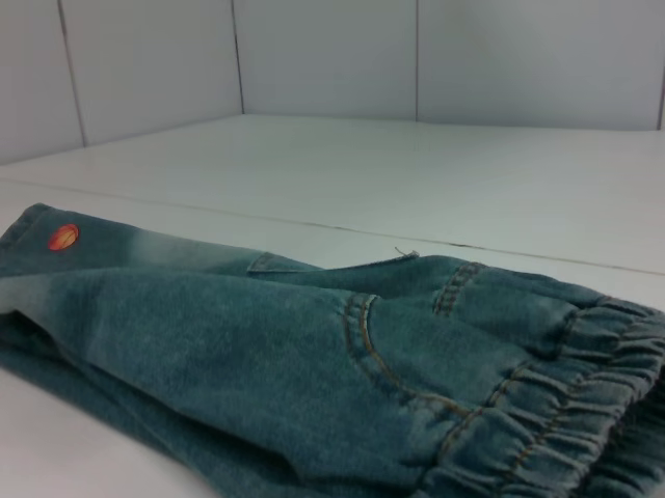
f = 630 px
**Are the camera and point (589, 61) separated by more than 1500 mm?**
No.

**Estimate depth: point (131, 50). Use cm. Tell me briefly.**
Point (131, 50) sits 100.7 cm from the camera.

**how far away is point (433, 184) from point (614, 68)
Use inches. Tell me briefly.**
The actual distance between point (614, 68) and point (433, 184) is close to 15.9 in.

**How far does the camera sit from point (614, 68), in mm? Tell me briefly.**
The camera sees point (614, 68) at a depth of 898 mm.

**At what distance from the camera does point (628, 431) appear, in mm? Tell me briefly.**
From where the picture was taken, point (628, 431) is about 215 mm away.

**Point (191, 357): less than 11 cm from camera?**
No.

